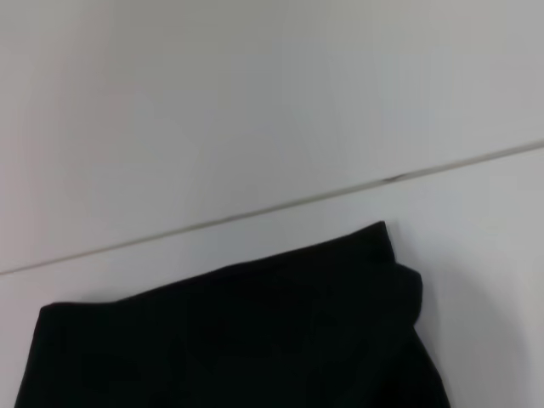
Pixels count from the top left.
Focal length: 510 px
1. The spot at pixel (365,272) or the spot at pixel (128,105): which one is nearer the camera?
the spot at pixel (365,272)
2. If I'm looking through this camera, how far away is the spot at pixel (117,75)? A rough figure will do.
0.52 meters
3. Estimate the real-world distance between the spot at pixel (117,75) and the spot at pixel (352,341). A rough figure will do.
0.38 meters
